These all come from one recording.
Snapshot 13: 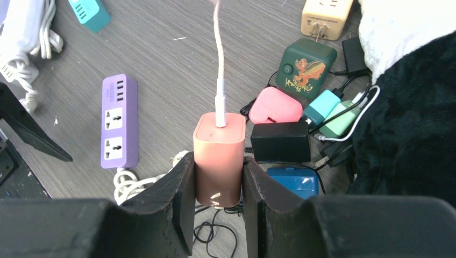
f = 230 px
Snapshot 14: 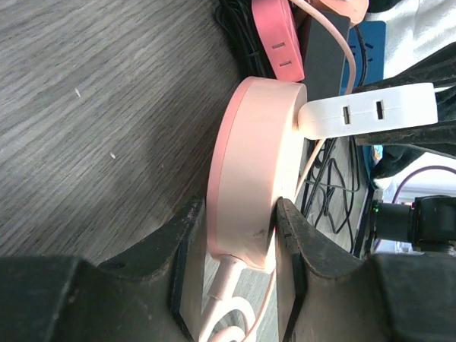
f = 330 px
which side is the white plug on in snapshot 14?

right

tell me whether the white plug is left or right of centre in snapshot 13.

right

